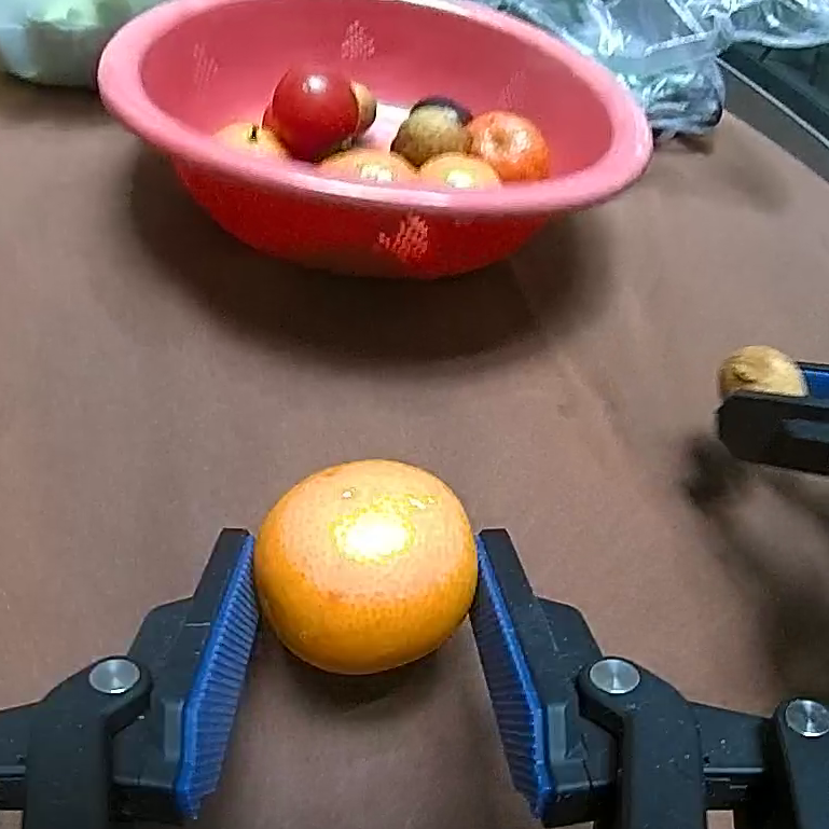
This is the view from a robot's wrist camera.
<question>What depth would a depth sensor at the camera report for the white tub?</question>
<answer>approximately 23.9 cm</answer>
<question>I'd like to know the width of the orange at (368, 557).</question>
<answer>approximately 3.6 cm</answer>
